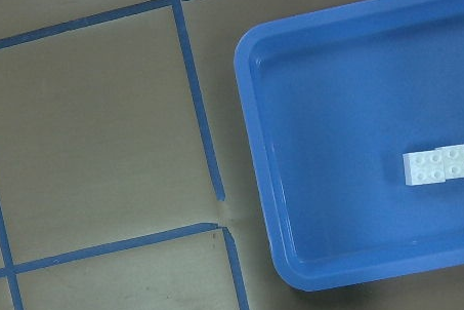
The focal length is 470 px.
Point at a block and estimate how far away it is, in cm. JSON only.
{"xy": [424, 166], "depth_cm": 46.4}
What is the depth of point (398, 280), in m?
0.488
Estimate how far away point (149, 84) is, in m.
0.503
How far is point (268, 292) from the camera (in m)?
0.498
